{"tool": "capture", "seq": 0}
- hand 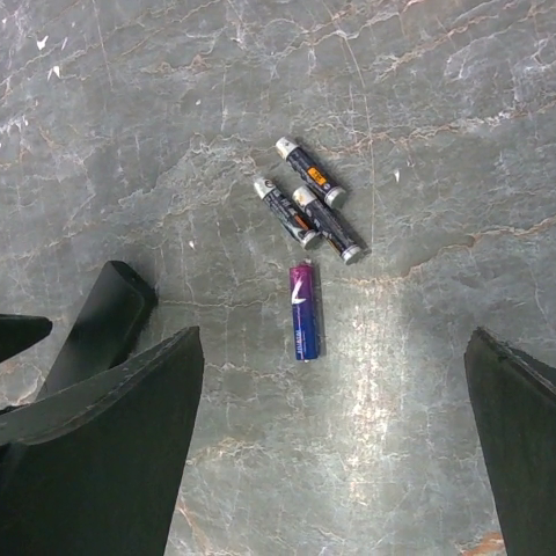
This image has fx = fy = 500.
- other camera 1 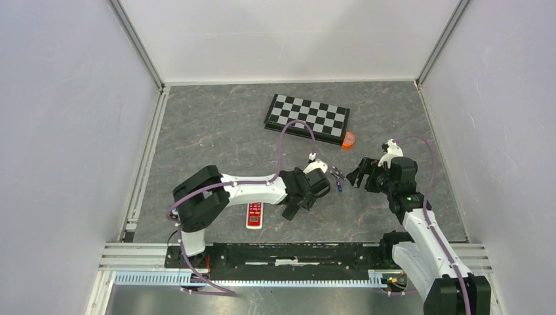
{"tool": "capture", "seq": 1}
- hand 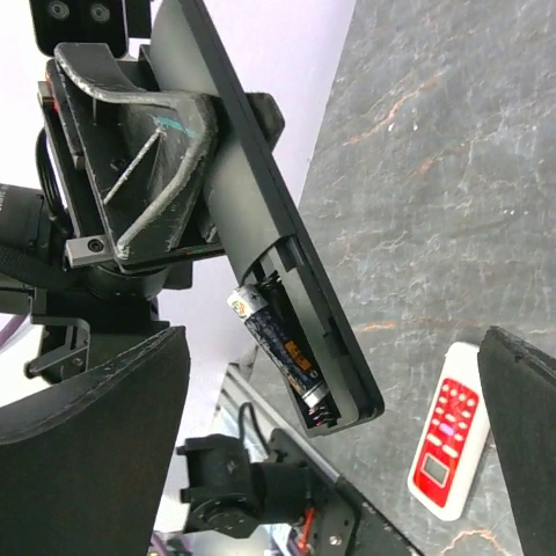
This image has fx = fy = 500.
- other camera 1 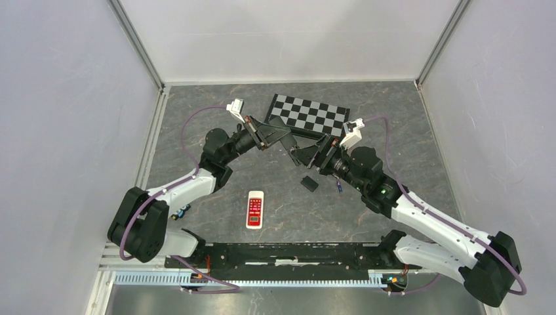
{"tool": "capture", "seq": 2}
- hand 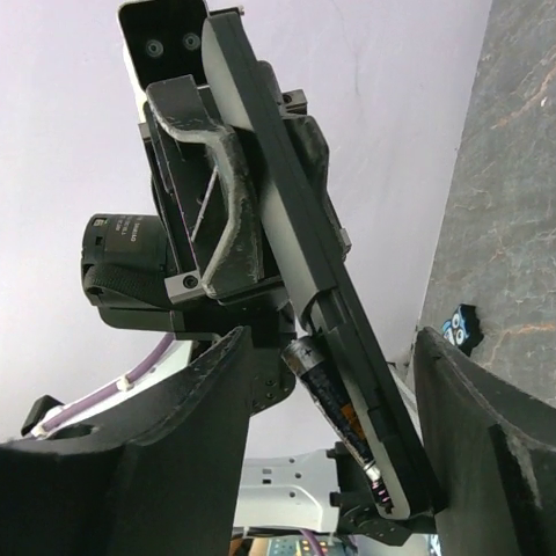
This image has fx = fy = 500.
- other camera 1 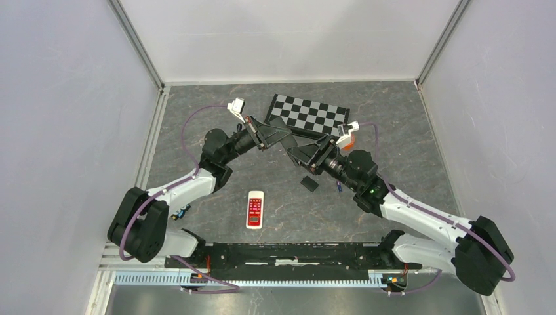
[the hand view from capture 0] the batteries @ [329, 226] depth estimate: 222 mm.
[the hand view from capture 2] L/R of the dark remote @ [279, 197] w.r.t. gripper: Left.
